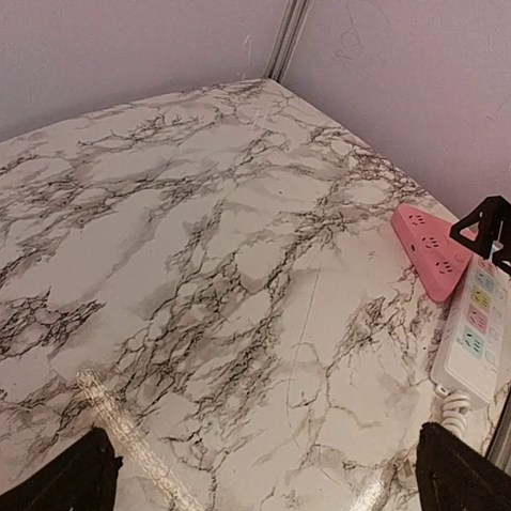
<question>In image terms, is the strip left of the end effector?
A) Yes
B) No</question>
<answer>B) No</answer>
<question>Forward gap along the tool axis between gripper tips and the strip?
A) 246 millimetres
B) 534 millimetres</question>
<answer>A) 246 millimetres</answer>
